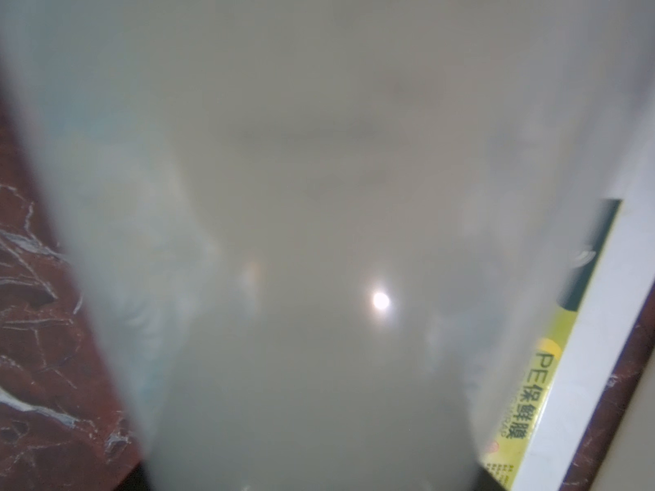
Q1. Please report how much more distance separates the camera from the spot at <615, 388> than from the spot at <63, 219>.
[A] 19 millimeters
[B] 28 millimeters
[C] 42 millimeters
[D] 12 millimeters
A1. C

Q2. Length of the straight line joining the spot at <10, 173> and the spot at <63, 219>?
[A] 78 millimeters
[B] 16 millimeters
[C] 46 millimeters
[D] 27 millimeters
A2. D

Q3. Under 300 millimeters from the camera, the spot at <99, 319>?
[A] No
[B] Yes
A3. B

